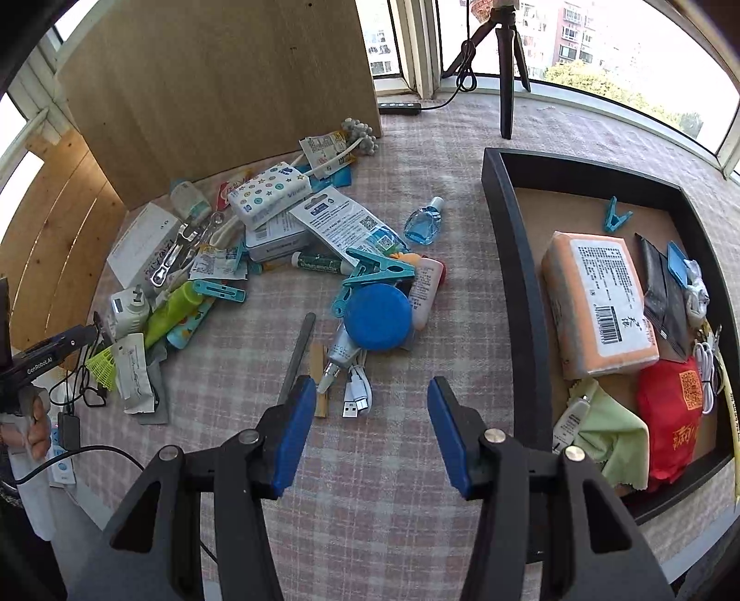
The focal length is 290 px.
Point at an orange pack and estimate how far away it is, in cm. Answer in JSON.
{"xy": [596, 300], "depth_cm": 15.9}
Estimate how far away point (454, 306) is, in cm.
23.1
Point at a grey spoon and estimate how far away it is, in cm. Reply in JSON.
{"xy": [295, 355], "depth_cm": 24.1}
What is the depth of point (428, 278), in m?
0.212
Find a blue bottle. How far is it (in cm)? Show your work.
Position in the image: (423, 222)
Edges: (414, 211), (440, 230)
Size in the image = √((440 − 414)² + (230 − 211)²) = 32 px
Physical size ≈ 3.0 cm
Distance = focal length × physical size ÷ size in the image = 290 × 3.0 ÷ 32 = 27.2 cm
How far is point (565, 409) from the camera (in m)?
0.180
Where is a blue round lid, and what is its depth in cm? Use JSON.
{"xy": [377, 317], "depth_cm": 20.1}
